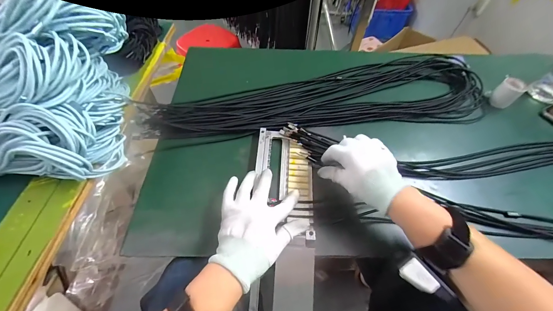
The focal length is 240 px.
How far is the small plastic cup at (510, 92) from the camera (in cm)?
50.7
